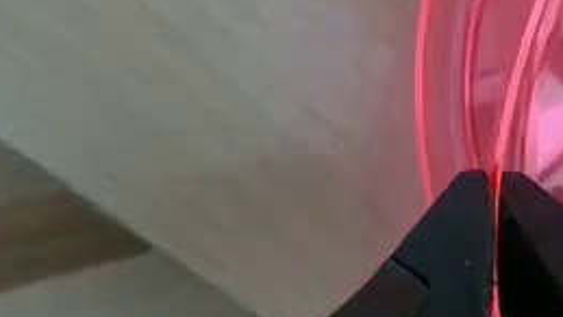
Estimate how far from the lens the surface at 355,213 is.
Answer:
14.3 centimetres.
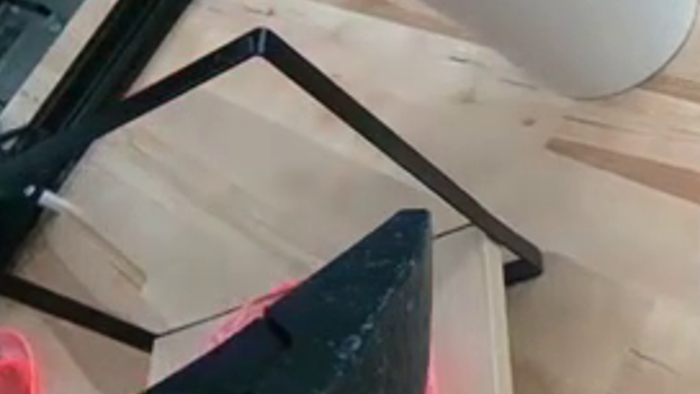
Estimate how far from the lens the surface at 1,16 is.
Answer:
362.7 centimetres.
